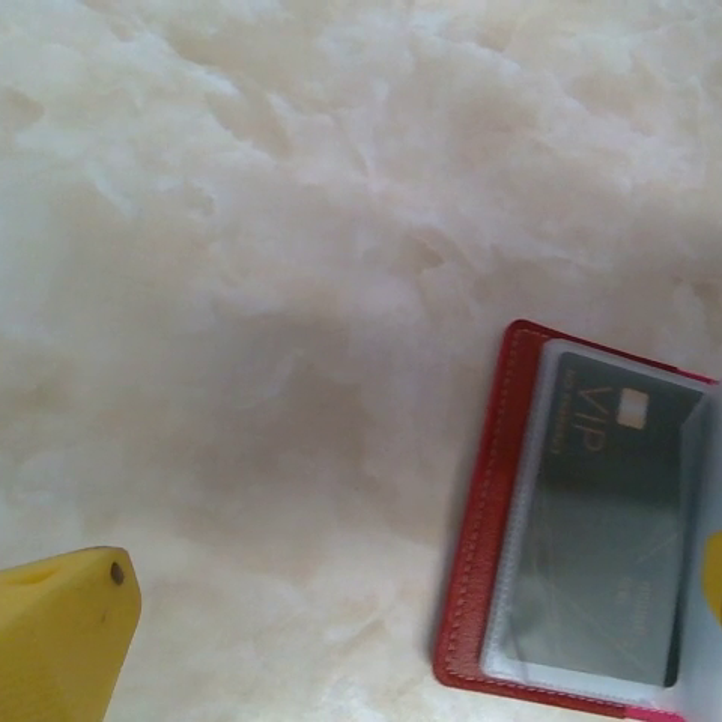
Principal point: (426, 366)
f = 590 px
Q1. The camera defines the axes x right, y down, z forward. What's the position of the black VIP card relative to it in mm?
A1. [47, 63, 163]

